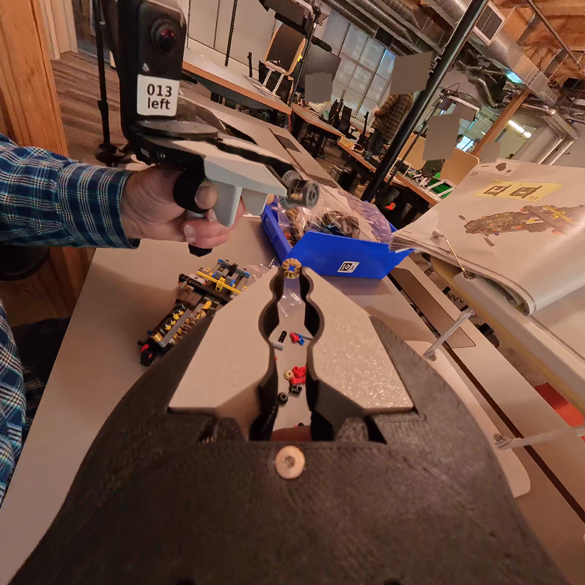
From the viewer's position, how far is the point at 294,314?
15.46 inches

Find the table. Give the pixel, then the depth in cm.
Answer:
[104,303], 28.8 cm

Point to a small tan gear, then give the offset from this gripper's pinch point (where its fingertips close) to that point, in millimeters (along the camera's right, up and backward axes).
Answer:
(292,268), offset (-1, 0, 4)

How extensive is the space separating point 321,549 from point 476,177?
0.504 m

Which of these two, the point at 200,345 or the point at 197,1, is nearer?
the point at 200,345

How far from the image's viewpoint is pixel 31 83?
409 millimetres

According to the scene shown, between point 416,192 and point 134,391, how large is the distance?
2.334 m

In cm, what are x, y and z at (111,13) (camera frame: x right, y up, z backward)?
(-46.6, 71.8, -63.2)

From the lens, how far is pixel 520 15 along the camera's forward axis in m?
4.428

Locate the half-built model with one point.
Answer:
(193, 307)

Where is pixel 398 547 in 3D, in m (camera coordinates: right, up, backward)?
(0.017, -0.041, -0.040)

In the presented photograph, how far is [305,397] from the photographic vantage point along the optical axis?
297mm

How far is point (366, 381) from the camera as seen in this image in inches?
2.77

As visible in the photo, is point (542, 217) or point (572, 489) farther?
point (572, 489)

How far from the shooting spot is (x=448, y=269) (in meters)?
0.322

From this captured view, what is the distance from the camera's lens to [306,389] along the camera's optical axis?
30.6 centimetres

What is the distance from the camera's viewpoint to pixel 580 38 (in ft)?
13.505

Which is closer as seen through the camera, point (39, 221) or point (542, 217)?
point (39, 221)

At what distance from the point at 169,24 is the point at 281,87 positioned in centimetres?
221.6

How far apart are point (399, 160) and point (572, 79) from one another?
19.964ft
